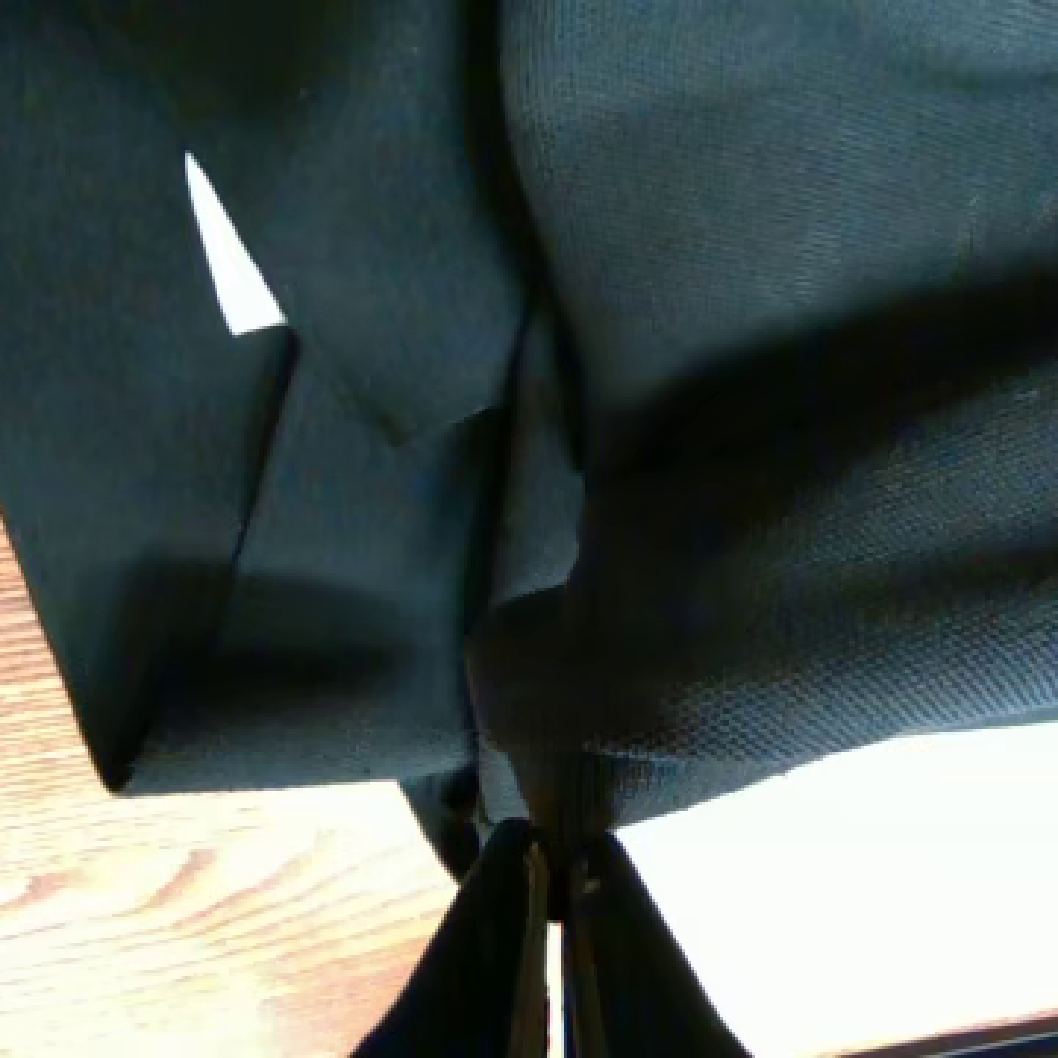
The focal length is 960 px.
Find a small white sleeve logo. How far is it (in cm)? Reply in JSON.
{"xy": [248, 304], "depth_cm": 13.9}
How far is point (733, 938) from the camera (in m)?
0.298
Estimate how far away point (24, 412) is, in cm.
14.2
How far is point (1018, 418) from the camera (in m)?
0.135
